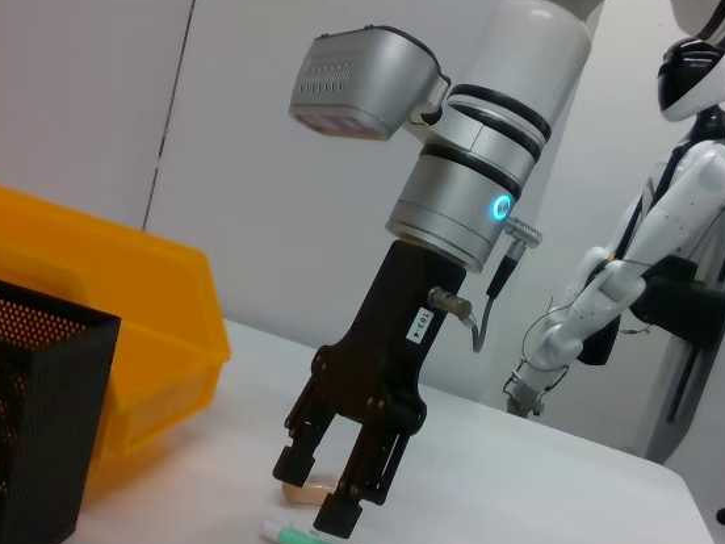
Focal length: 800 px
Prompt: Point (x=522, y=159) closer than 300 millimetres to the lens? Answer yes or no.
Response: no

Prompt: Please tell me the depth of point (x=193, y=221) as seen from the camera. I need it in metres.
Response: 0.846 metres

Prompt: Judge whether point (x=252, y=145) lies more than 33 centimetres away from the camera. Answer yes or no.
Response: yes

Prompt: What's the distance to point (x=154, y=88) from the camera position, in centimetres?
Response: 82.1 centimetres

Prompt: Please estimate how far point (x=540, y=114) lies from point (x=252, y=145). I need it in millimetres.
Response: 455 millimetres

